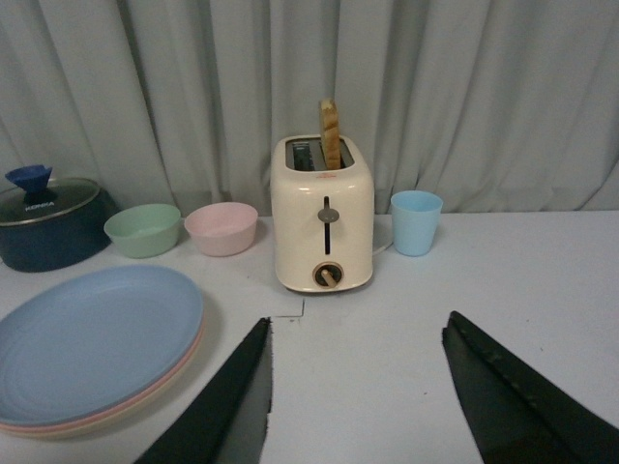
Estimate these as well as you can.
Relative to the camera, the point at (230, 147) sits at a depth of 63.8 cm.
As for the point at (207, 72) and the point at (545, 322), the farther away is the point at (207, 72).
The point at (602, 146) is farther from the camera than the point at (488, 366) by 57.2 cm.
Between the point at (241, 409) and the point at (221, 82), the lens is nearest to the point at (241, 409).
